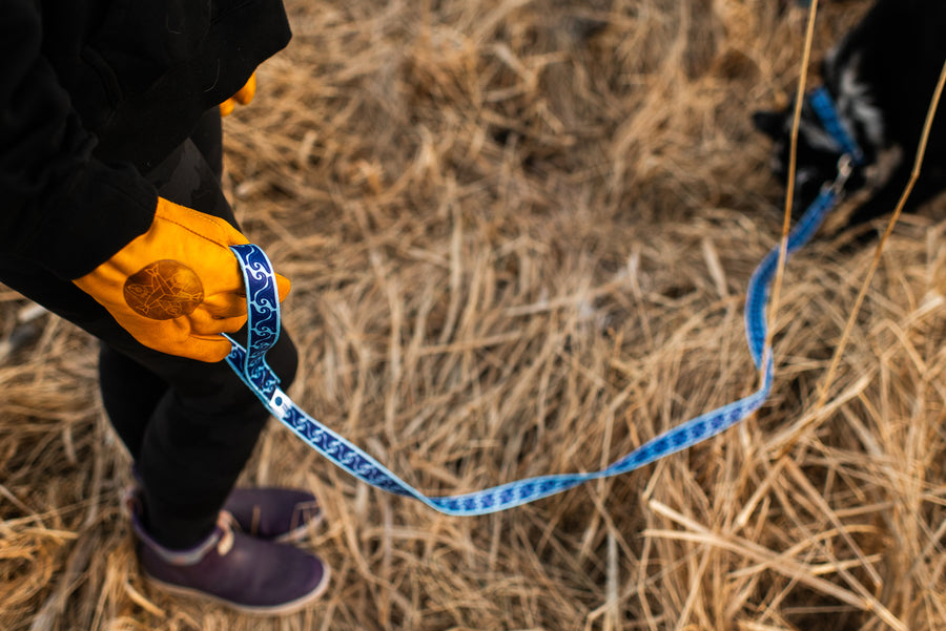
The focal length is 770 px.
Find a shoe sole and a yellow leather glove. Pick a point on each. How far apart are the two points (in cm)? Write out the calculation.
Shoe sole: at (245, 608), depth ≈ 100.7 cm
Yellow leather glove: at (178, 284), depth ≈ 60.4 cm
Gap in the image plane ≈ 41.5 cm
Depth gap = 100.7 - 60.4 = 40.3 cm
Total distance = sqrt(gap in the image plane^2 + depth gap^2) = sqrt(41.5^2 + 40.3^2) = 57.8 cm
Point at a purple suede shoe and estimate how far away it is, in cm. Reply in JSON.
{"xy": [234, 569], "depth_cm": 97.7}
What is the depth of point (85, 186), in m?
0.545
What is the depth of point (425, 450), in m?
1.207
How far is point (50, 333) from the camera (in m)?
1.293
